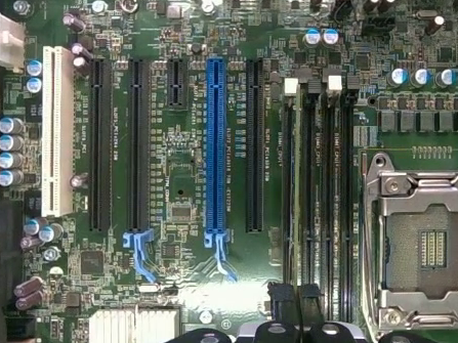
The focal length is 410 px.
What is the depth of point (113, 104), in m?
0.215
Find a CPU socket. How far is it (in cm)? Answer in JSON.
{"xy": [435, 270], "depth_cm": 21.4}
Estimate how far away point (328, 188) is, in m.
0.215
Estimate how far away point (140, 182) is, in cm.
21.3
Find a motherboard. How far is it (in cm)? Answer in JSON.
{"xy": [231, 144], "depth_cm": 21.6}
